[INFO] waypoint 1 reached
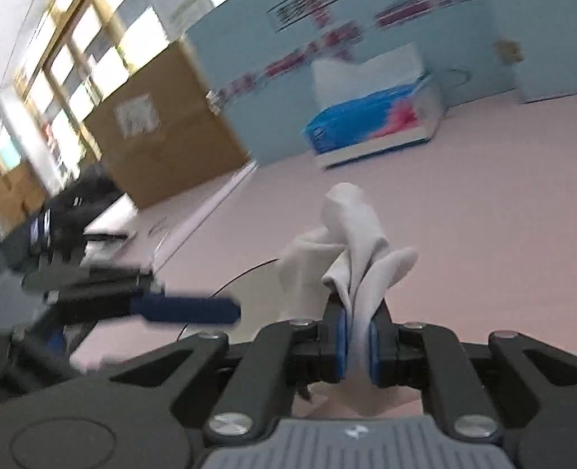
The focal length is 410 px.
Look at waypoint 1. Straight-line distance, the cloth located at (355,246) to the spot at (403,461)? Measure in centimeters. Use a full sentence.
The straight-line distance between the cloth located at (355,246) and the spot at (403,461) is 9.6 cm.
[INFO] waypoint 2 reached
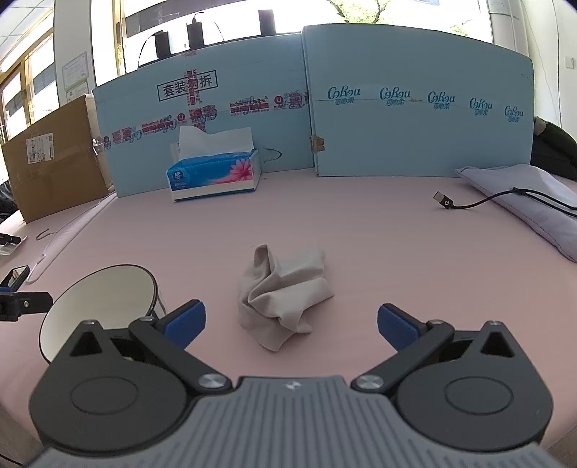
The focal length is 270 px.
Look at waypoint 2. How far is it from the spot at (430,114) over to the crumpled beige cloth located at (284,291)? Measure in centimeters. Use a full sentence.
Between the spot at (430,114) and the crumpled beige cloth located at (284,291), the distance is 41.1 cm.
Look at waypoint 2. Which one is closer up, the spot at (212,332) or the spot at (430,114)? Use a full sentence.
Weighing the spot at (212,332) against the spot at (430,114) for camera distance, the nearer is the spot at (212,332).
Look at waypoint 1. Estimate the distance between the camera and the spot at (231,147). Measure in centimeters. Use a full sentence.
The spot at (231,147) appears at a camera distance of 80.6 cm.
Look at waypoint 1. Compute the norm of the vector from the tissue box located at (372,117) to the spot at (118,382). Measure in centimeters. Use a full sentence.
The distance of the tissue box located at (372,117) from the spot at (118,382) is about 43.7 cm.
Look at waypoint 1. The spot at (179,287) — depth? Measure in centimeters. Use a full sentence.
Looking through the camera, the spot at (179,287) is about 47.7 cm away.
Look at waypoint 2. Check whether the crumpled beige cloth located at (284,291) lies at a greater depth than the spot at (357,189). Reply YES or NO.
NO
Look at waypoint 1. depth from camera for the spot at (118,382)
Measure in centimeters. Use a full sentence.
The distance between the lens and the spot at (118,382) is 7.3 cm.
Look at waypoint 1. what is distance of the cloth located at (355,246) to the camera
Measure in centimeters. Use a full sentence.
The picture puts the cloth located at (355,246) at a depth of 13.9 cm.
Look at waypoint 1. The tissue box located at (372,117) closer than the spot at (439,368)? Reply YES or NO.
NO
